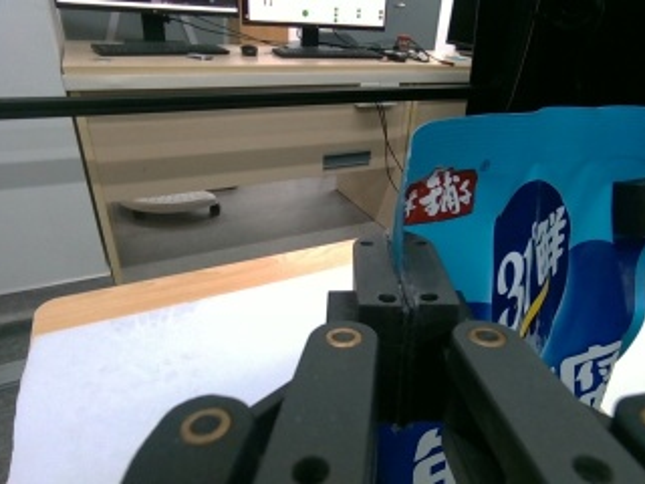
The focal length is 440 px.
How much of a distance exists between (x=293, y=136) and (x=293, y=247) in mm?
486

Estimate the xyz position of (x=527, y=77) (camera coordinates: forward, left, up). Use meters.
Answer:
(1.440, -0.695, 0.558)

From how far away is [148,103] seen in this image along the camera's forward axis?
1051 mm

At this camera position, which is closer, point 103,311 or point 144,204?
point 103,311

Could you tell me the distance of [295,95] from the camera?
1192 millimetres

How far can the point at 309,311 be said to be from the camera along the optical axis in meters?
0.50

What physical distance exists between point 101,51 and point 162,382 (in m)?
1.36

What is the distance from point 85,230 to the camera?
4.640ft

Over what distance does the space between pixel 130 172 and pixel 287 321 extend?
3.752 ft

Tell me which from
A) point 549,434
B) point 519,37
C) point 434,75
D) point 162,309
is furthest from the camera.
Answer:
point 434,75

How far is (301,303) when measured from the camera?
51.7 cm

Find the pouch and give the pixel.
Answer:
(563, 251)

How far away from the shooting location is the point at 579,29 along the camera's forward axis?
4.514 feet

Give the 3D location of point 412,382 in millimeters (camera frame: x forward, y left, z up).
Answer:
(82, -17, -27)

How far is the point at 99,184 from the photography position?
4.563ft

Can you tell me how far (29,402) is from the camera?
381 millimetres

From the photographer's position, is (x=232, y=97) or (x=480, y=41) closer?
(x=232, y=97)

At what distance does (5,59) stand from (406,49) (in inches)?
56.48
